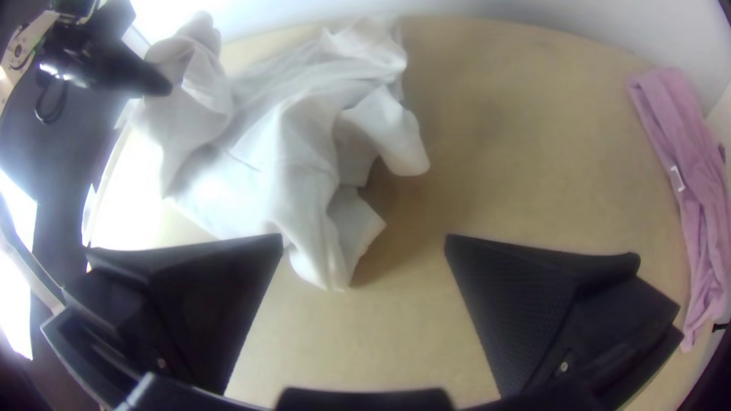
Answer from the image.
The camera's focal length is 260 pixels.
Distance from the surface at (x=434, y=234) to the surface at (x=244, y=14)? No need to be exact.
642 millimeters.
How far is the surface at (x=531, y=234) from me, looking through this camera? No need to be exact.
166 millimeters.
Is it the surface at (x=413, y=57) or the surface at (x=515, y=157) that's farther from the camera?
The surface at (x=413, y=57).
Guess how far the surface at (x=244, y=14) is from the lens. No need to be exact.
503 millimeters.
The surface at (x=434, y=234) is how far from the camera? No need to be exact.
191 millimeters.
